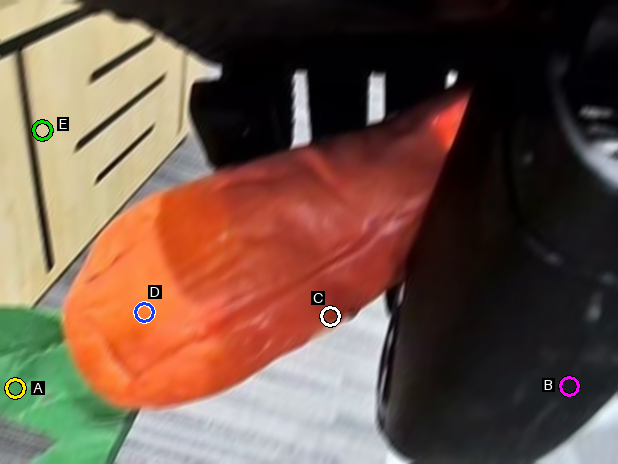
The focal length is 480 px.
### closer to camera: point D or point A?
point D

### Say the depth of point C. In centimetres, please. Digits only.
9.7

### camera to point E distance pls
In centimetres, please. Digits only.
69.3

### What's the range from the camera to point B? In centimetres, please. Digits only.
6.9

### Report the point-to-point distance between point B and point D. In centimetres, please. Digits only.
7.4

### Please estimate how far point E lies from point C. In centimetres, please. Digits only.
70.7

